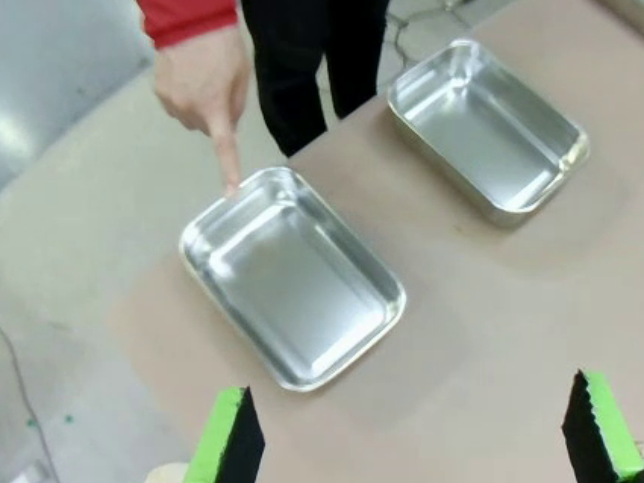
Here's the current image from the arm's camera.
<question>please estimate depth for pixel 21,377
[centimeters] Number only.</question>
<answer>146.7</answer>
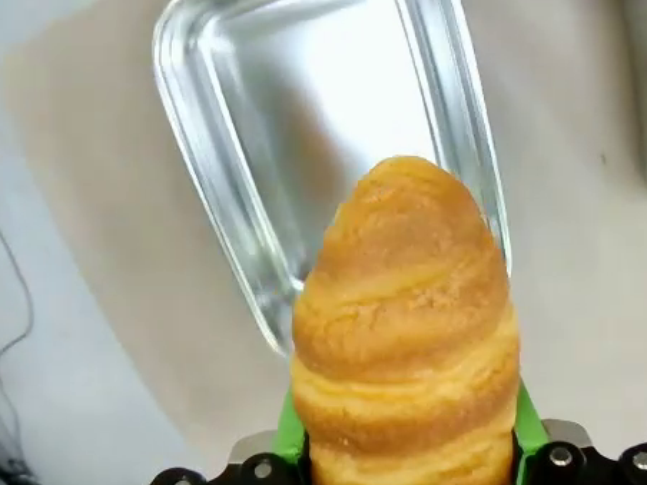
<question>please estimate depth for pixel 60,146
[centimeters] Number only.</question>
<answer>26.0</answer>
